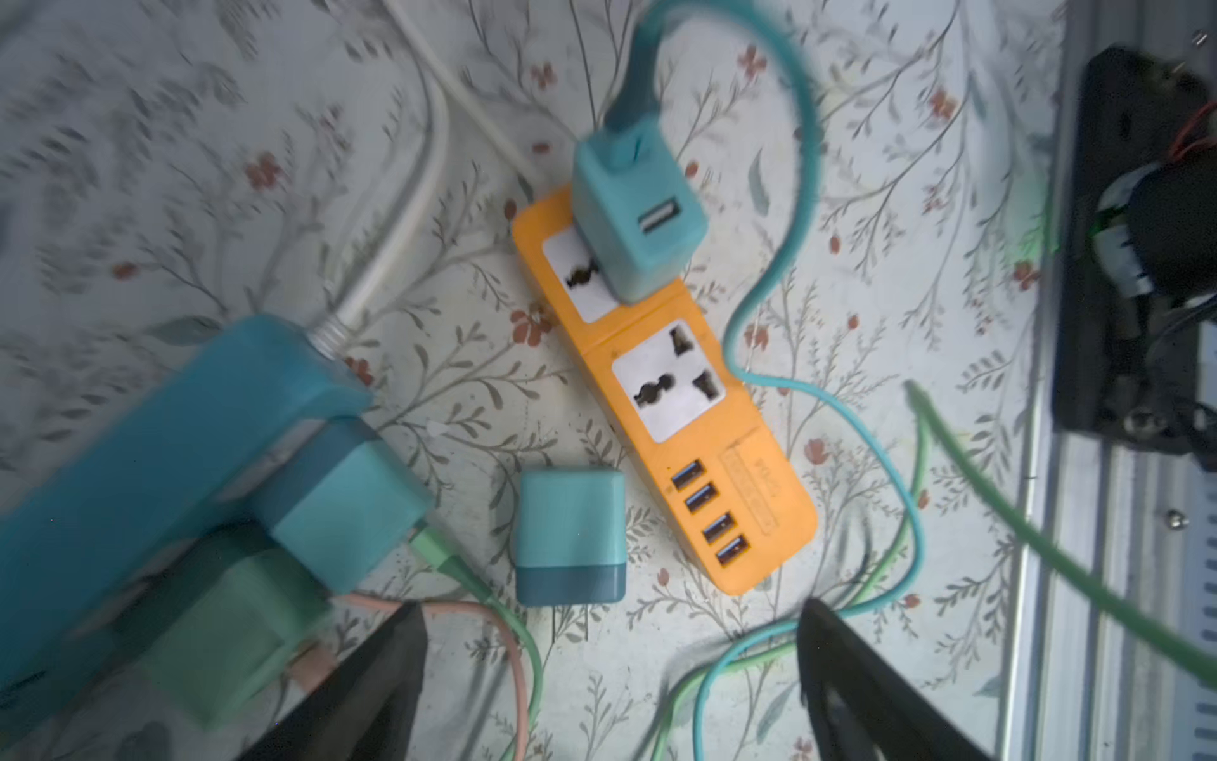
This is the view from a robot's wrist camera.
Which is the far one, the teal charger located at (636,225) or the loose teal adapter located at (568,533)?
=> The loose teal adapter
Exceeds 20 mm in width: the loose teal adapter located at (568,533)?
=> Yes
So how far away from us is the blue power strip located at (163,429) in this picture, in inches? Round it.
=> 5 in
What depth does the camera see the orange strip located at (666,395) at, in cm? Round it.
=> 16 cm
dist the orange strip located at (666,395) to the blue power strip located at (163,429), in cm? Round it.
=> 15 cm
